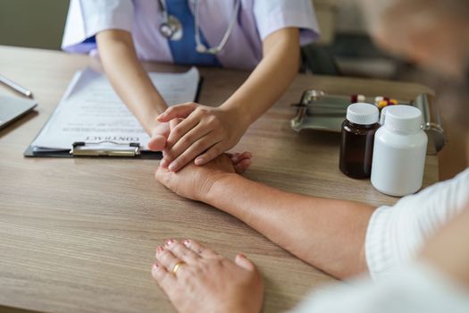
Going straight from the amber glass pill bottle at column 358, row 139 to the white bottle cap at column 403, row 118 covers 0.3 feet.
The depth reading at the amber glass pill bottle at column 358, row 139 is 4.1 feet.
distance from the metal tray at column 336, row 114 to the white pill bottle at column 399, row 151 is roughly 0.7 feet
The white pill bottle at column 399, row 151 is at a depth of 3.9 feet.
